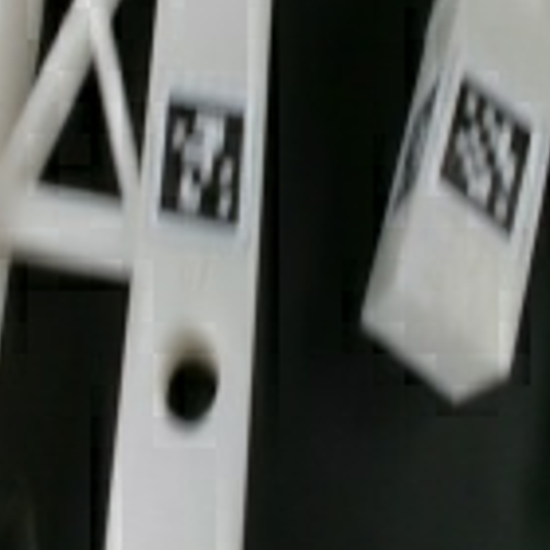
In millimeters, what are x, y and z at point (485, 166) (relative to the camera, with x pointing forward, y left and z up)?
(164, -55, 16)

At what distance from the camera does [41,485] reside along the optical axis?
16.9cm

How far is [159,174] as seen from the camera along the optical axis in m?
0.156

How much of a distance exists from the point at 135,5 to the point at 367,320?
90 millimetres

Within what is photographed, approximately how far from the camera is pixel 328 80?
0.641 feet

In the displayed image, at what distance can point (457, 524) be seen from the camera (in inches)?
6.98

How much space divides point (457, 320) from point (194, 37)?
80 millimetres

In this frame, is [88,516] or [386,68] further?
[386,68]

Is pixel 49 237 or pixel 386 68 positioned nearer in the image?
pixel 49 237

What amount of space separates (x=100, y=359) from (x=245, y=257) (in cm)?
5.0

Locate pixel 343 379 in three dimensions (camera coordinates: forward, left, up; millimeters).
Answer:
(181, -20, -17)

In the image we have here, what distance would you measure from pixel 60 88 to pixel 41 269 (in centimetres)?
3.0

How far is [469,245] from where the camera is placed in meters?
0.161

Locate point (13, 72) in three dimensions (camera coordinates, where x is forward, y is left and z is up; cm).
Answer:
(16.9, 7.3, 3.2)

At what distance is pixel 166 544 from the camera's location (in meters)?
0.142

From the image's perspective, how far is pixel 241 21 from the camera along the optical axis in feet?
0.542

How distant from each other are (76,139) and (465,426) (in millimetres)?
124

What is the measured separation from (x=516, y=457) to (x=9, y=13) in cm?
15.8

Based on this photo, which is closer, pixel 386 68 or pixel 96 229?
pixel 96 229

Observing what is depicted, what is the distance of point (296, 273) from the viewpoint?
0.184 m

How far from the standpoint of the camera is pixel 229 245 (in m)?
0.154
